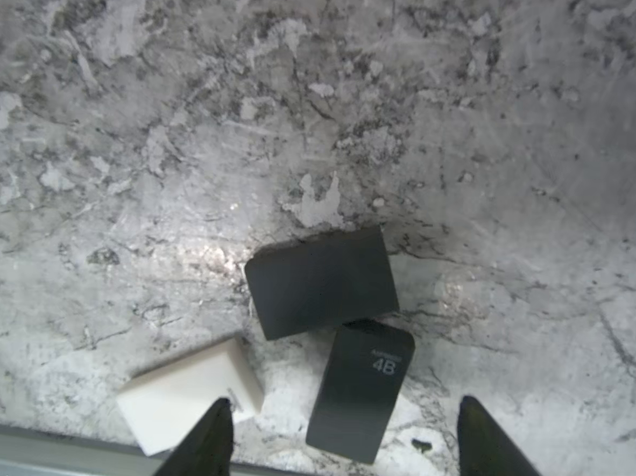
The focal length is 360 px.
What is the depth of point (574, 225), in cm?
11.5
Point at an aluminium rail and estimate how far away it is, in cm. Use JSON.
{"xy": [11, 462], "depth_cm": 14.4}
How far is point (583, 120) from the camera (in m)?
0.11
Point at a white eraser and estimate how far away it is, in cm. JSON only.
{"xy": [184, 406], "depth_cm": 12.4}
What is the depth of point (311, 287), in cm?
11.2
